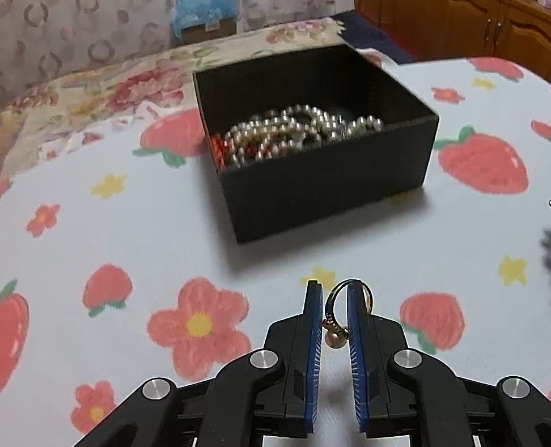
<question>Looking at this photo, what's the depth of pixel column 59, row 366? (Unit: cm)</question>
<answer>Looks like 15.9 centimetres.</answer>
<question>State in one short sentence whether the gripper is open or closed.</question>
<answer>The gripper's fingers are slightly open, with a narrow gap between them.</answer>
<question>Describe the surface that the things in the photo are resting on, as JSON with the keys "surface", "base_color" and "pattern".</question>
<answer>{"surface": "table covering", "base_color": "white", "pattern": "red flowers and strawberries"}</answer>
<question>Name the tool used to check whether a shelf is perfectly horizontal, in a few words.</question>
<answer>A spirit level</answer>
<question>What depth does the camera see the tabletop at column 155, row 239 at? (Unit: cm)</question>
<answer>The depth is 21.3 centimetres.</answer>
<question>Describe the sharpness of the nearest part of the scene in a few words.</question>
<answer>Fairly sharp and clear</answer>
